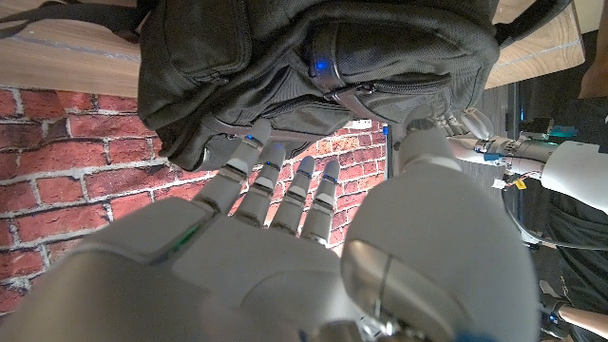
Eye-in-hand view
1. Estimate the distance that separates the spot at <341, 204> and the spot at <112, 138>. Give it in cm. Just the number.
89.4
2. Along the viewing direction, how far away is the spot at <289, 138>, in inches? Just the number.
13.7
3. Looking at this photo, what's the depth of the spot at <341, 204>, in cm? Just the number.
108.5
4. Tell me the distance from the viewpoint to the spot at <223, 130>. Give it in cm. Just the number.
24.3
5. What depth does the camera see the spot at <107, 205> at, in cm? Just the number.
53.5
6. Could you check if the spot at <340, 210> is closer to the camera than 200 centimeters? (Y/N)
Y.
